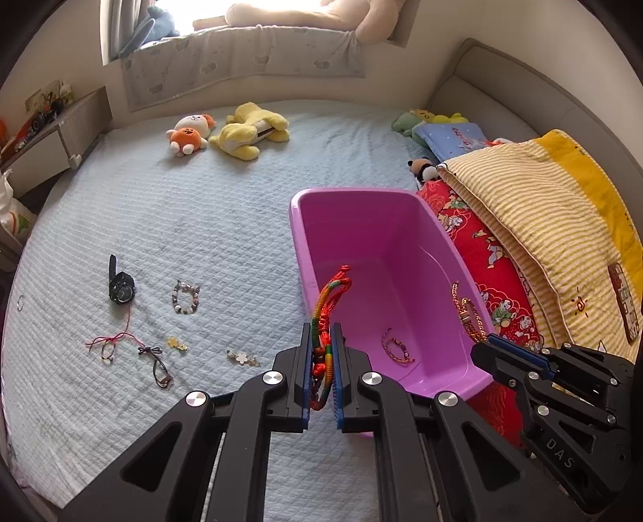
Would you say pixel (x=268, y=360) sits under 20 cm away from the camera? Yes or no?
No.
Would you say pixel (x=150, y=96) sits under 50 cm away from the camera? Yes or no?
No.
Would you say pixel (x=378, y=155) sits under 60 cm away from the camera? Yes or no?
No.
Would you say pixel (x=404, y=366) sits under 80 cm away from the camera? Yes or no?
Yes.
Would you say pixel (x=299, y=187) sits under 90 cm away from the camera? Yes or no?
Yes.
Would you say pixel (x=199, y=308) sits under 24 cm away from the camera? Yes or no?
No.
